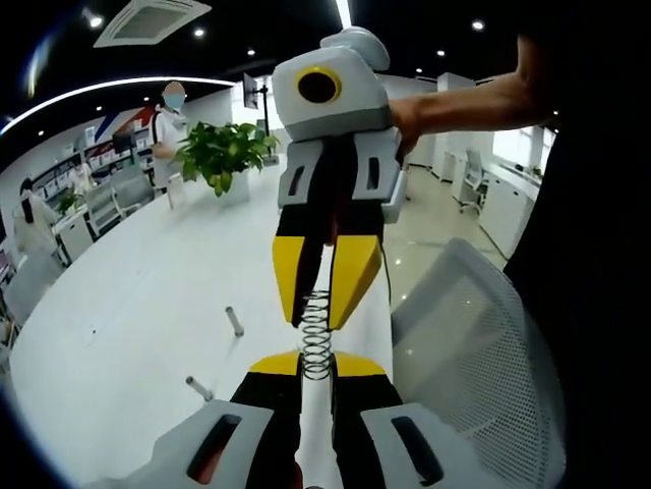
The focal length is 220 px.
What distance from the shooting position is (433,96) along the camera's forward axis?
16.6 cm

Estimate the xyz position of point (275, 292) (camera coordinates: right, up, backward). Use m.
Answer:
(-0.081, -0.070, -0.381)

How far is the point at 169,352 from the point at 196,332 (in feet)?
0.207

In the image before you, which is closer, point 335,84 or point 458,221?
point 335,84

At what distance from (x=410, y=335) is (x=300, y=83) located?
34.4 centimetres

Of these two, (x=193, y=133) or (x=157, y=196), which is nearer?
(x=193, y=133)

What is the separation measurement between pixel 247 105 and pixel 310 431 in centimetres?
221.4

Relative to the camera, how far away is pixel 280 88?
103 millimetres

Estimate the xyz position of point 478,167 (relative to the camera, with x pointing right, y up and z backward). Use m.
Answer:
(2.122, 1.161, -2.121)

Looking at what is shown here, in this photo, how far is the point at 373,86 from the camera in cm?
9.5

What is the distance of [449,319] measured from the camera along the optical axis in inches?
9.52

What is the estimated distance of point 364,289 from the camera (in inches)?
3.87

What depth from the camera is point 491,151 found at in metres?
3.173

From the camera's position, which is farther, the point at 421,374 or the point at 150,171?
the point at 150,171

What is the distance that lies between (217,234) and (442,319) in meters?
0.578

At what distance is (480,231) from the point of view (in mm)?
2145

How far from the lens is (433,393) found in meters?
0.212
